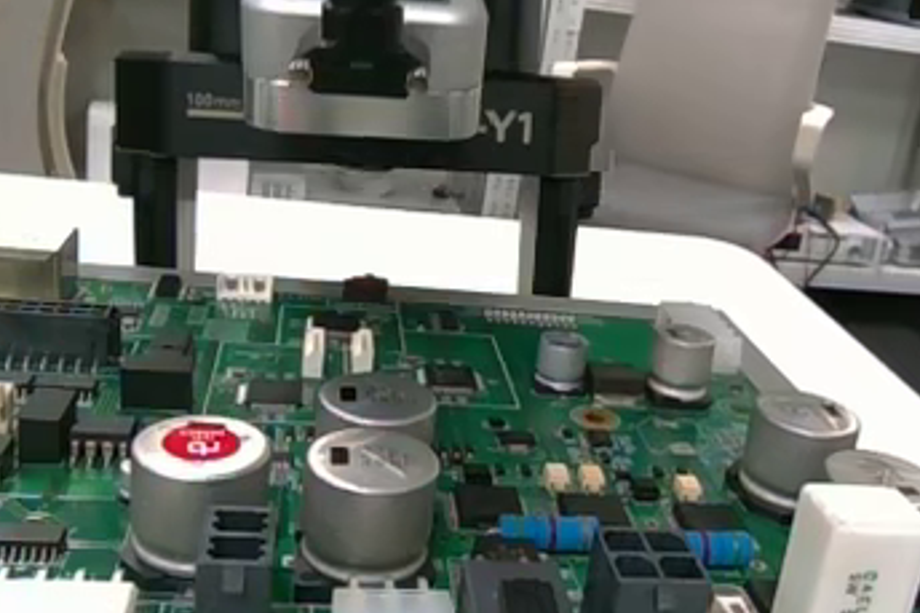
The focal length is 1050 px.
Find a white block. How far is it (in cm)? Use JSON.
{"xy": [851, 584], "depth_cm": 12.6}
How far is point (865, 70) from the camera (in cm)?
309.8
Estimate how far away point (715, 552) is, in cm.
15.5
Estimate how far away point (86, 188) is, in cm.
79.8
